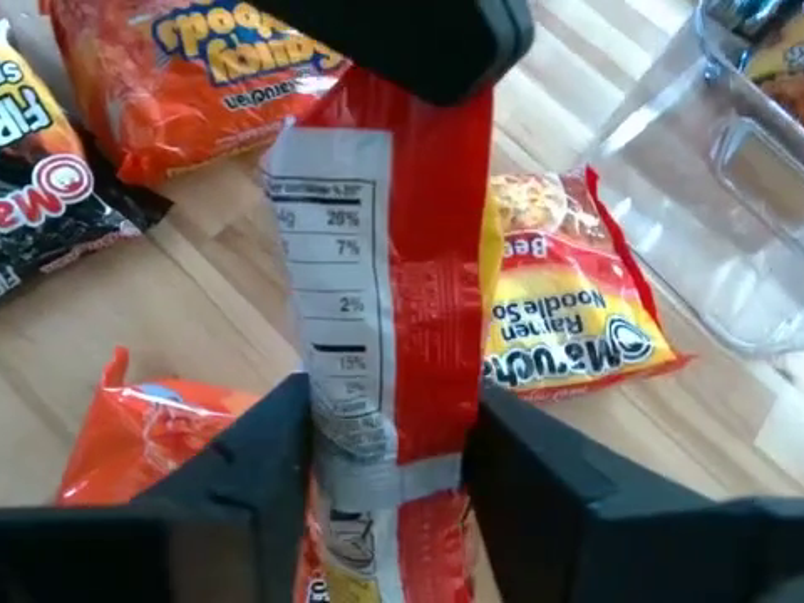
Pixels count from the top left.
Compared with the fingertips, the orange-and-yellow packet at pixel (577, 340) sits off to the side by nine centimetres right.
The along-axis distance from the fingertips to the orange-and-yellow packet at pixel (577, 340) works out to twelve centimetres.
